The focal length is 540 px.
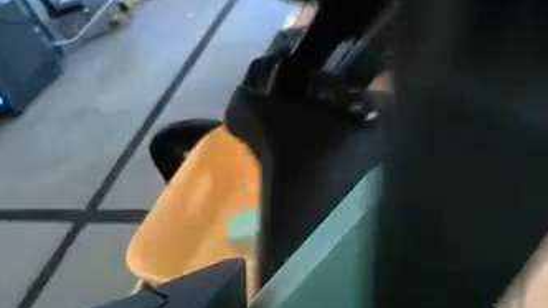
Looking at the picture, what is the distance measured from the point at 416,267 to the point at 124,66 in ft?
10.372

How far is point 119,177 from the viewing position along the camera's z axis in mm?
2202

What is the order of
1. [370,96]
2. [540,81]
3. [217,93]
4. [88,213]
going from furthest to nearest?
[217,93]
[88,213]
[370,96]
[540,81]

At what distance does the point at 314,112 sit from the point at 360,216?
0.068 m

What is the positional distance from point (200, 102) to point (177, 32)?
2.993 feet

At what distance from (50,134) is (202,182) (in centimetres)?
256.9

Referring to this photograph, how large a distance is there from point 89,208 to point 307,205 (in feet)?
6.921

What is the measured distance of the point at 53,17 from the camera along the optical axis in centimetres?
388.7

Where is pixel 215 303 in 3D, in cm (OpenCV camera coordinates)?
(-0.9, 2.3, 7.9)

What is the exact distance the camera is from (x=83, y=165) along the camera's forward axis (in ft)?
7.844

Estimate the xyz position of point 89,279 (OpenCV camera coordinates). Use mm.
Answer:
(-623, 424, 1768)

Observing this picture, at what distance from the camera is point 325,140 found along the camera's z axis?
15.1cm

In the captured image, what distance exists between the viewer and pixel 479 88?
64 millimetres

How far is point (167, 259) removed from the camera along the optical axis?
39.0 cm

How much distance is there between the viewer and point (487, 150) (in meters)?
0.065

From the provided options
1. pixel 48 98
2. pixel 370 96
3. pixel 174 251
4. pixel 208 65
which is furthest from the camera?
pixel 48 98

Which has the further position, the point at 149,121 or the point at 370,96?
the point at 149,121

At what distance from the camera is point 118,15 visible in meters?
3.605

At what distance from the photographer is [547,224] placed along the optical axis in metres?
0.067

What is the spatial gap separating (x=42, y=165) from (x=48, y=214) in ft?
1.425

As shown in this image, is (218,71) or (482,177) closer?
(482,177)

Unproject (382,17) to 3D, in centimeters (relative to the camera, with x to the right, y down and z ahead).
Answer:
(2.9, -3.7, 14.9)

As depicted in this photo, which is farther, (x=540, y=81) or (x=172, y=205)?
(x=172, y=205)
